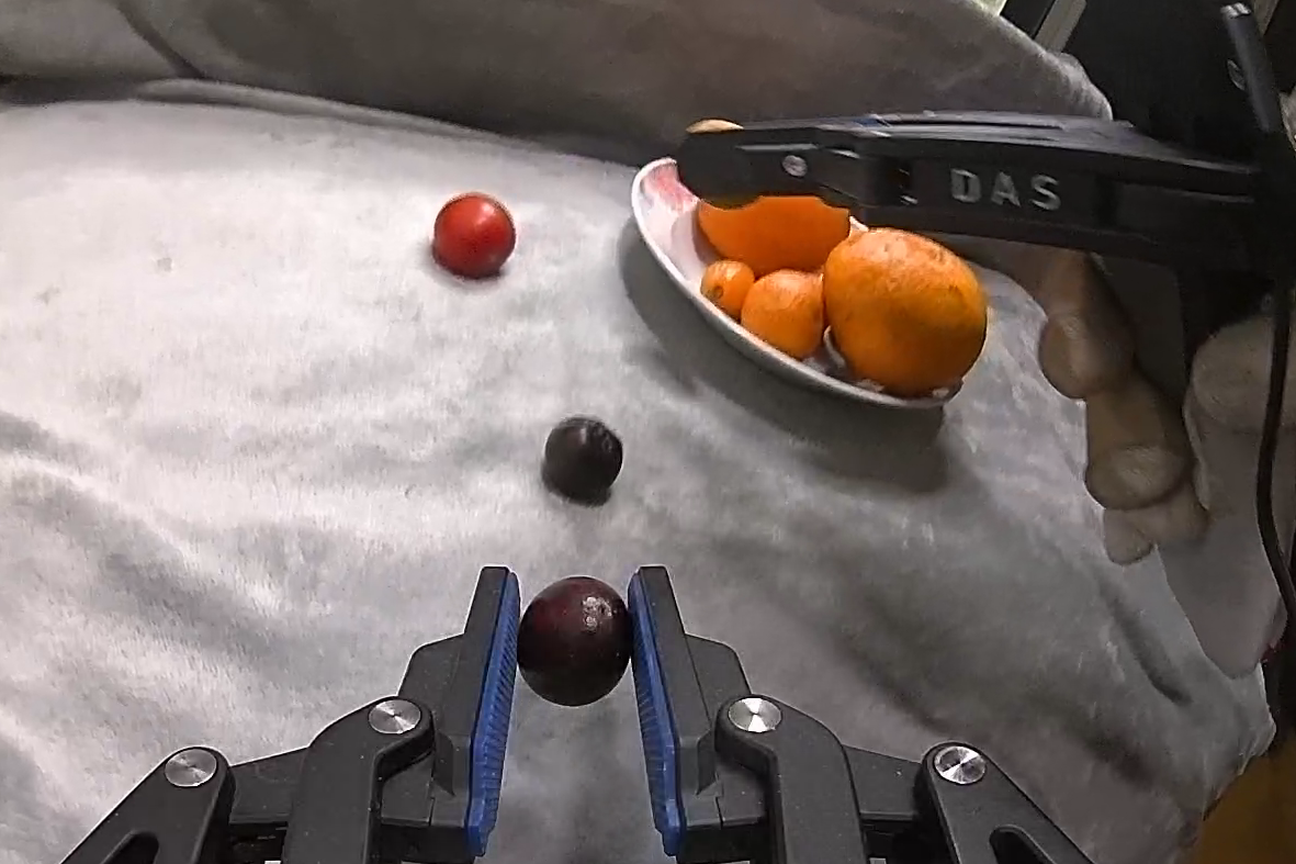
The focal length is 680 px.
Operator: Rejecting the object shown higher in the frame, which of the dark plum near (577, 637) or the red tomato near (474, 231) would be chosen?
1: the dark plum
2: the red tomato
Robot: 1
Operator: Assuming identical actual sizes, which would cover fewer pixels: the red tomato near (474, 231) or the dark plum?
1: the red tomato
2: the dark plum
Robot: 1
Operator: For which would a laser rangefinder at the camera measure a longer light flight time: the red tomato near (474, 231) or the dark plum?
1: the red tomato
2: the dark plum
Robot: 1
